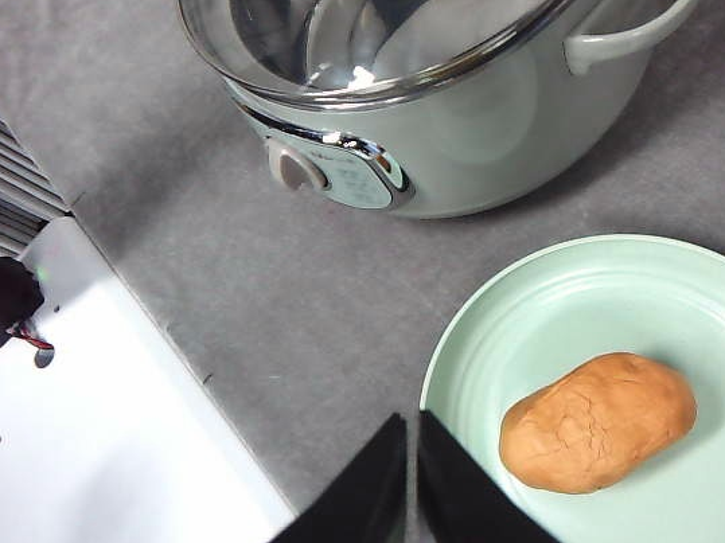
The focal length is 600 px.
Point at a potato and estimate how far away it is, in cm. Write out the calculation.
Location: (573, 437)
Opposite edges: (512, 473), (681, 375)
Size in the image = sqrt((681 - 512)^2 + (473 - 375)^2) = 195 px
Physical size: about 8.8 cm
Distance = focal length * physical size / size in the image = 600 * 8.8 / 195 = 27.1 cm
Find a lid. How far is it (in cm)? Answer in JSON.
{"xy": [312, 36], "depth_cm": 40.9}
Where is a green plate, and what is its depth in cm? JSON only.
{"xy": [722, 518], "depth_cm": 28.5}
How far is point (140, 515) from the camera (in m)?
0.394
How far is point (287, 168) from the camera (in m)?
0.329
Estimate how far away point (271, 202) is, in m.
0.441
